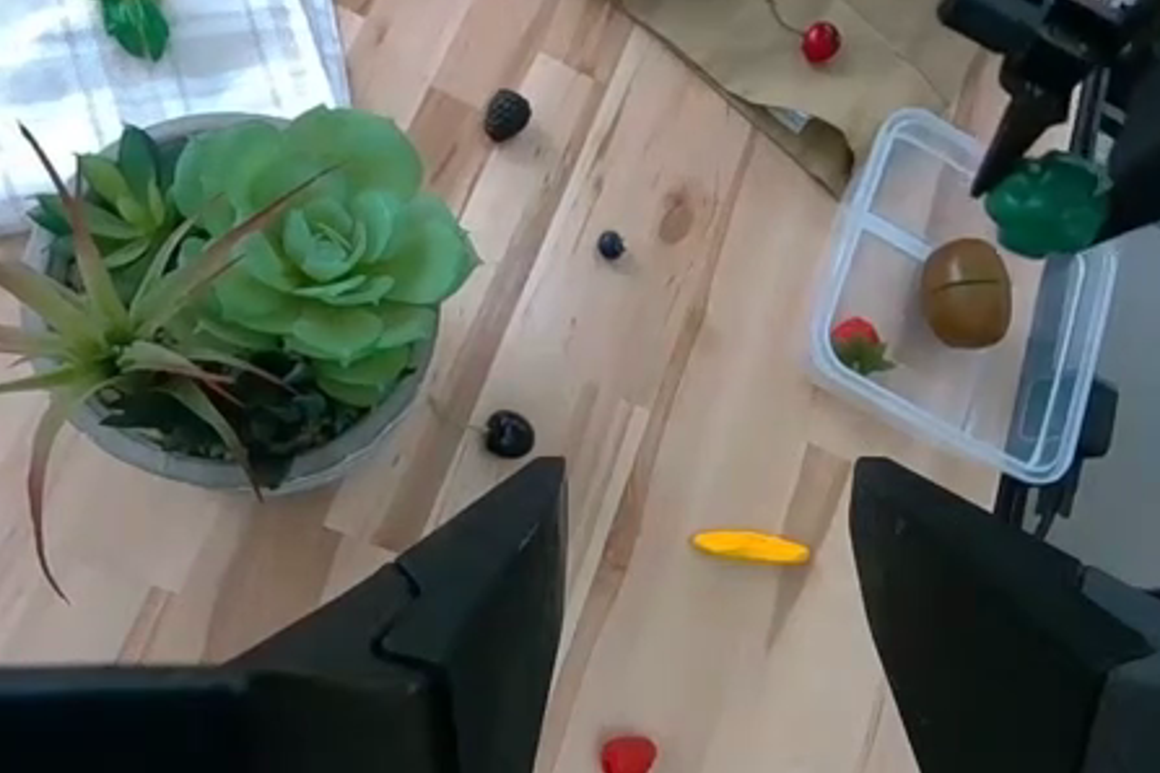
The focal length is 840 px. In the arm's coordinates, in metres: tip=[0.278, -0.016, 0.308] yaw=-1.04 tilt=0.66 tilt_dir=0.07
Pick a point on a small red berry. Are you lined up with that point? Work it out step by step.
Small red berry: at (629, 750)
Spot straight below the gripper: (456, 540)
Offset right in the picture ≈ 0.086 m
Offset up in the picture ≈ -0.100 m
Picture right, in the arm's axes = (cos(yaw), sin(yaw)) = (cos(-1.04), sin(-1.04)) = (0.506, -0.862)
Picture up, in the arm's axes = (-sin(yaw), cos(yaw)) = (0.862, 0.506)
Move = offset right × picture right + offset up × picture up = 0.086 × (0.506, -0.862) + (-0.100) × (0.862, 0.506) = (-0.043, -0.125) m
Goal = tip + move = (0.278, -0.016) + (-0.043, -0.125) = (0.235, -0.141) m
Length of the move = √((-0.043)² + (-0.125)²) = 0.132 m
Lined up (within 0.02 m)? 0.132 ≥ 0.02, so no
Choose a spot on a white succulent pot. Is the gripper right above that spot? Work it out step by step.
White succulent pot: at (323, 463)
Spot straight below the gripper: (456, 540)
Offset right in the picture ≈ -0.059 m
Offset up in the picture ≈ 0.024 m
Picture right, in the arm's axes = (cos(yaw), sin(yaw)) = (cos(-1.04), sin(-1.04)) = (0.506, -0.862)
Picture up, in the arm's axes = (-sin(yaw), cos(yaw)) = (0.862, 0.506)
Move = offset right × picture right + offset up × picture up = -0.059 × (0.506, -0.862) + 0.024 × (0.862, 0.506) = (-0.009, 0.063) m
Goal = tip + move = (0.278, -0.016) + (-0.009, 0.063) = (0.269, 0.047) m
Length of the move = √((-0.009)² + 0.063²) = 0.064 m
Lined up (within 0.02 m)? 0.064 ≥ 0.02, so no
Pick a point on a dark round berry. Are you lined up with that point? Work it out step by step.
Dark round berry: at (507, 115)
Spot straight below the gripper: (456, 540)
Offset right in the picture ≈ 0.014 m
Offset up in the picture ≈ 0.219 m
Picture right, in the arm's axes = (cos(yaw), sin(yaw)) = (cos(-1.04), sin(-1.04)) = (0.506, -0.862)
Picture up, in the arm's axes = (-sin(yaw), cos(yaw)) = (0.862, 0.506)
Move = offset right × picture right + offset up × picture up = 0.014 × (0.506, -0.862) + 0.219 × (0.862, 0.506) = (0.196, 0.099) m
Goal = tip + move = (0.278, -0.016) + (0.196, 0.099) = (0.474, 0.083) m
Length of the move = √(0.196² + 0.099²) = 0.220 m
Lined up (within 0.02 m)? 0.220 ≥ 0.02, so no
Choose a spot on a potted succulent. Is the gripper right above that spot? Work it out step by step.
Potted succulent: at (232, 281)
Spot straight below the gripper: (456, 540)
Offset right in the picture ≈ -0.086 m
Offset up in the picture ≈ 0.074 m
Picture right, in the arm's axes = (cos(yaw), sin(yaw)) = (cos(-1.04), sin(-1.04)) = (0.506, -0.862)
Picture up, in the arm's axes = (-sin(yaw), cos(yaw)) = (0.862, 0.506)
Move = offset right × picture right + offset up × picture up = -0.086 × (0.506, -0.862) + 0.074 × (0.862, 0.506) = (0.020, 0.112) m
Goal = tip + move = (0.278, -0.016) + (0.020, 0.112) = (0.298, 0.096) m
Length of the move = √(0.020² + 0.112²) = 0.114 m
Lined up (within 0.02 m)? 0.114 ≥ 0.02, so no
